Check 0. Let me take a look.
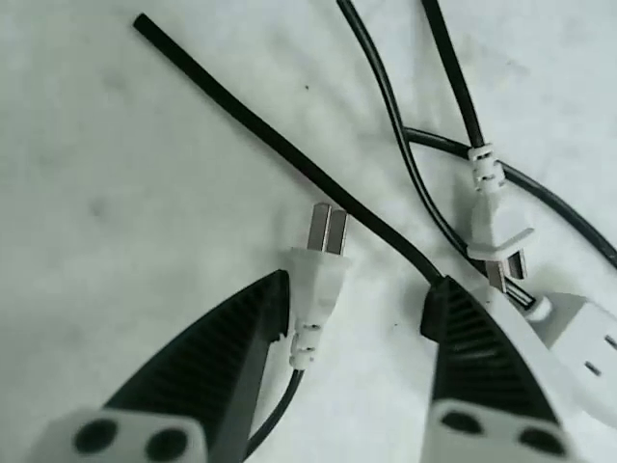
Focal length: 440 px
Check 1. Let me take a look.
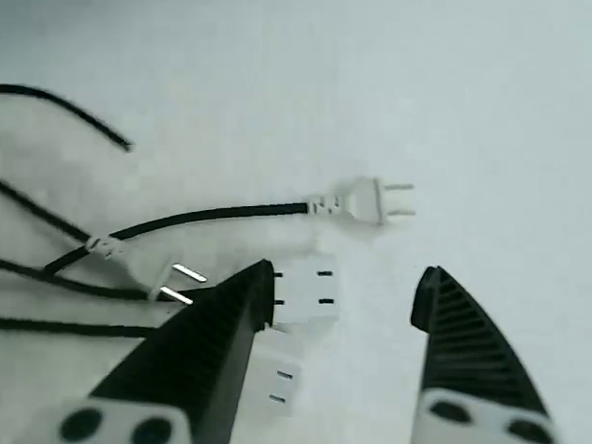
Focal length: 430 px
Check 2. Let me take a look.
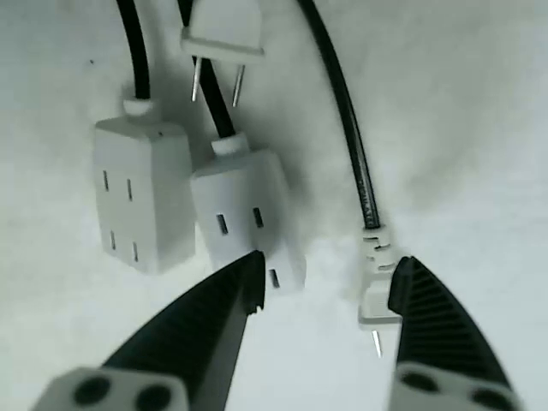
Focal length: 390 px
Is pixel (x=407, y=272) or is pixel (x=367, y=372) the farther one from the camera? Pixel (x=367, y=372)
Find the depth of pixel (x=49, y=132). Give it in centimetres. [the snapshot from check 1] About 21.8 centimetres
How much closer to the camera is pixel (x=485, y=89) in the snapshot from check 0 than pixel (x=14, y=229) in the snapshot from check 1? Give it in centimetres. 4.2 centimetres
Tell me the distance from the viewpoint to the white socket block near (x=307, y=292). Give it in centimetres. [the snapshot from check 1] About 19.4 centimetres
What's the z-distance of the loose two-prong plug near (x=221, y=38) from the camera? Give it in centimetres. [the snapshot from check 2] About 11.4 centimetres
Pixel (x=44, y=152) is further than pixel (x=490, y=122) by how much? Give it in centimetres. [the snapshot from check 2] About 2.7 centimetres
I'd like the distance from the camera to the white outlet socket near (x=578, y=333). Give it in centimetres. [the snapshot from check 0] About 15.6 centimetres
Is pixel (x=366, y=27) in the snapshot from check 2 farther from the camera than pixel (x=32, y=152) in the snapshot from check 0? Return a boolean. False
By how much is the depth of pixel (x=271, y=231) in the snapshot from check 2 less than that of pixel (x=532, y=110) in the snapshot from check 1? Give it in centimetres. 10.9 centimetres
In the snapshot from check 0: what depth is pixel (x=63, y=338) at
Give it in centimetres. About 14.3 centimetres
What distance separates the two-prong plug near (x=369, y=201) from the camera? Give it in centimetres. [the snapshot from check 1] About 21.5 centimetres
